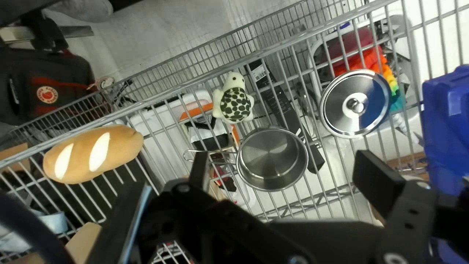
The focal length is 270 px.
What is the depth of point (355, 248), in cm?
8.5
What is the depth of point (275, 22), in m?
0.928
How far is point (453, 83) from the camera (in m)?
0.308
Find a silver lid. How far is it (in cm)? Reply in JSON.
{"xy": [354, 109], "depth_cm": 38.7}
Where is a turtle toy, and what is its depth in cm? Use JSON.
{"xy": [233, 103], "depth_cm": 33.7}
